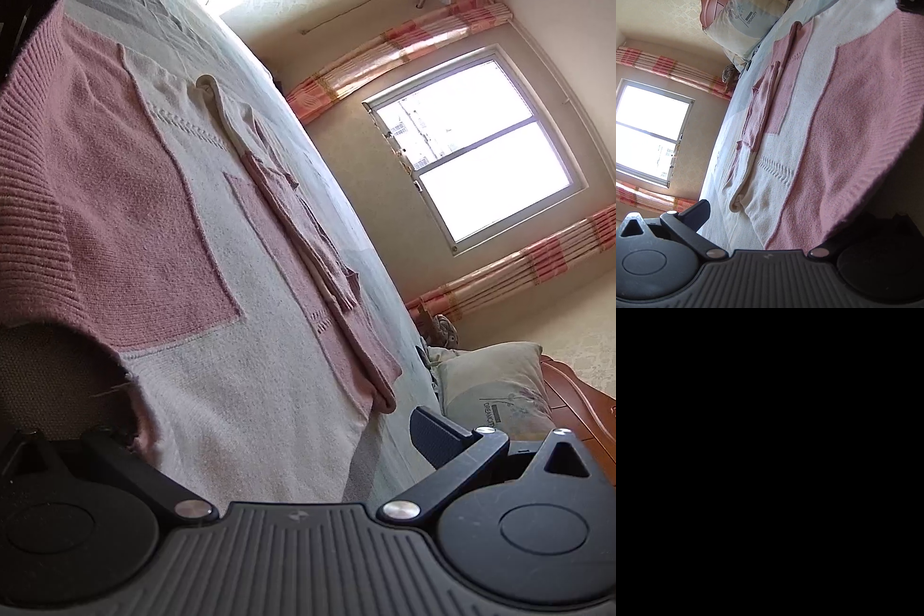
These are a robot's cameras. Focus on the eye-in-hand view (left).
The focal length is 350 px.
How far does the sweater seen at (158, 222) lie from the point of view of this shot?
0.192 meters.
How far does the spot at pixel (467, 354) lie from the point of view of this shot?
1.187 meters.
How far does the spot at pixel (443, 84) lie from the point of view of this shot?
2.342 meters.
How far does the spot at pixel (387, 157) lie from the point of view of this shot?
2.502 meters.
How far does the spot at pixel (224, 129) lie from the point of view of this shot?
0.399 meters.
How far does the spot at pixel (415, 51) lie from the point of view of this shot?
2.136 meters.
